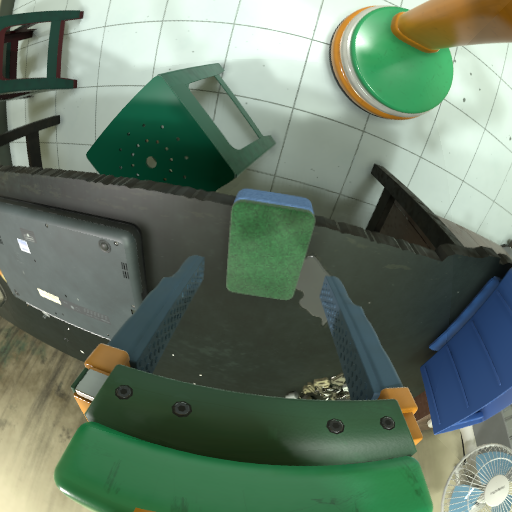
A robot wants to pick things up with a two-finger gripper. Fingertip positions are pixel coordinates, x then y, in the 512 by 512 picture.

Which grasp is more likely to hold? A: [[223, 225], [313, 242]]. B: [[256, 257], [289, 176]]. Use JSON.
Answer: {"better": "A", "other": "finger_hits_object"}

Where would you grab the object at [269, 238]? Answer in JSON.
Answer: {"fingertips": [[221, 234], [313, 249]]}

